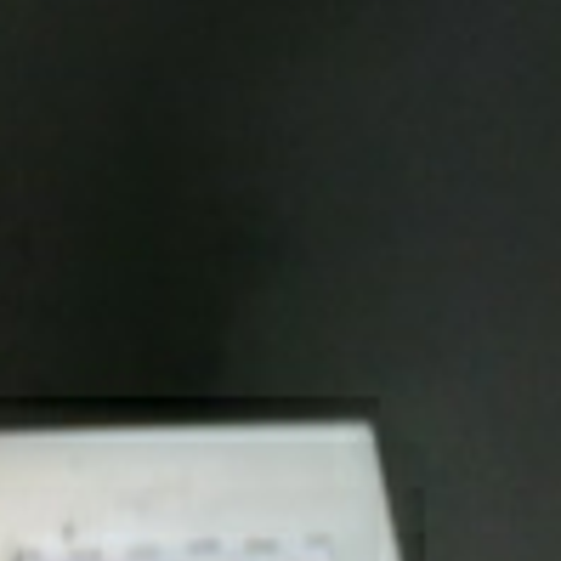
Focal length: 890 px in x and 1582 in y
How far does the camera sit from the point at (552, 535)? 0.141 m
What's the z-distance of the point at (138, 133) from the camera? 0.127 m
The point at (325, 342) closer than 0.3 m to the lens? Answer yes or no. Yes
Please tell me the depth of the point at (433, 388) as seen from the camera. 0.135 m
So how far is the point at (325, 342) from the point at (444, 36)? 0.030 m
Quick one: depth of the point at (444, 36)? 0.127 m
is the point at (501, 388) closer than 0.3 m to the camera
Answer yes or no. Yes
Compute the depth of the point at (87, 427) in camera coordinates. 0.134 m
